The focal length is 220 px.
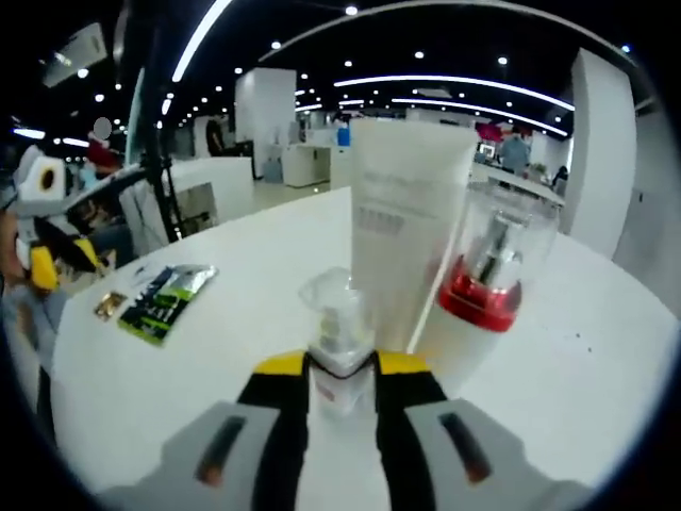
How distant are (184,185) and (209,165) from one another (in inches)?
12.22

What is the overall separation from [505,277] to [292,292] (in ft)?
0.832

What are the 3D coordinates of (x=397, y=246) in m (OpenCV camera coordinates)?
(0.025, -0.003, 0.098)

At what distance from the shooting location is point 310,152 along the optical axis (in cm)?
333.7

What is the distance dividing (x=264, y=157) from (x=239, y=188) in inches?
98.55

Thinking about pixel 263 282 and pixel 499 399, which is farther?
pixel 263 282

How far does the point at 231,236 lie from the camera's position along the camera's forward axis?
1.316 feet

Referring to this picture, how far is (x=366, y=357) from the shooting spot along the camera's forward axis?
98mm

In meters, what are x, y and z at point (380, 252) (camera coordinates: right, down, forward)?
(0.018, 0.000, 0.104)

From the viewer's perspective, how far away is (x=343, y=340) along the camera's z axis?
0.303 ft

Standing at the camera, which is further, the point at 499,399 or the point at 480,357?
the point at 499,399

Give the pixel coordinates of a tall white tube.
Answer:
(408, 234)

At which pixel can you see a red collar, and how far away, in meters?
[484,279], 0.073 meters

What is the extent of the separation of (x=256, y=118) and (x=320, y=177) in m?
1.746

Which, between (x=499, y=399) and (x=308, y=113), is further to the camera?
(x=308, y=113)

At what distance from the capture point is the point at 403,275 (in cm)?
10.0

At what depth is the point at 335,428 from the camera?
0.133m

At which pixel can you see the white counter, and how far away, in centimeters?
[192, 361], 16.7 centimeters

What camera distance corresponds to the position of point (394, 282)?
0.340ft

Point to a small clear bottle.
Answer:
[336,339]

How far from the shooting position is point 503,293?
7.0 centimetres
